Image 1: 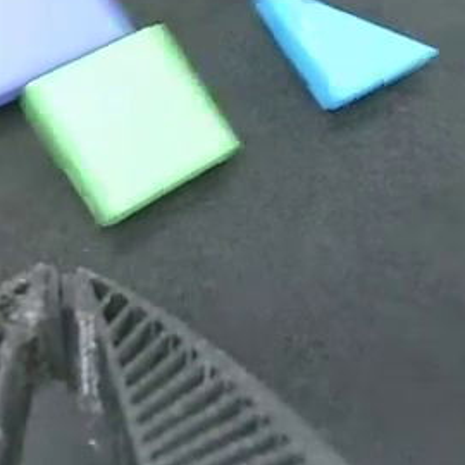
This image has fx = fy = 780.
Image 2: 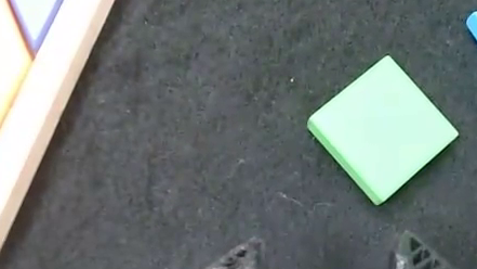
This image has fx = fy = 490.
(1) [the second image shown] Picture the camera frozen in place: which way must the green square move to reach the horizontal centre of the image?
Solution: left
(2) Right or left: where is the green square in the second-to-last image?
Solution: left
